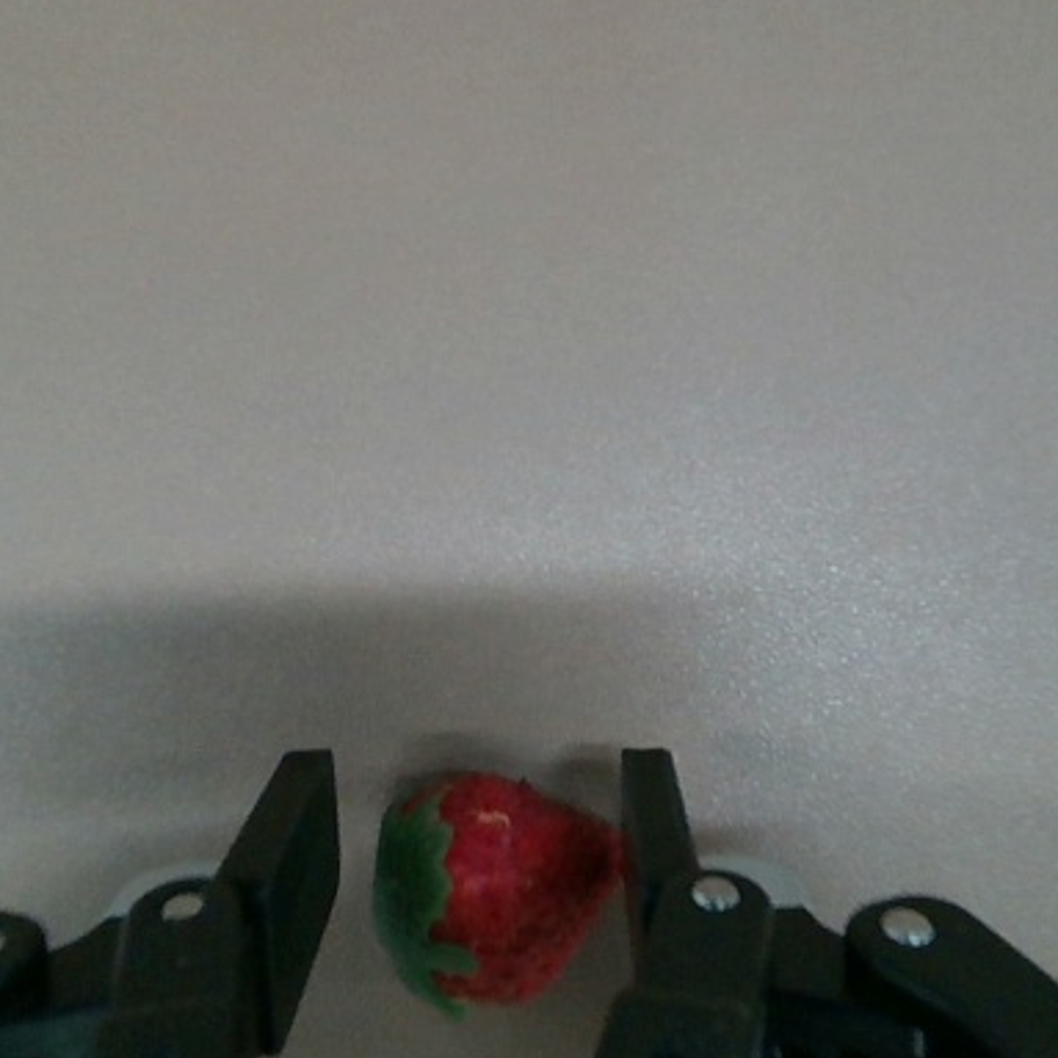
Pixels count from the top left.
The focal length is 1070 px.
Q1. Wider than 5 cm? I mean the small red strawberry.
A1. No.

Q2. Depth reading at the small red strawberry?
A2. Roughly 13.9 cm.

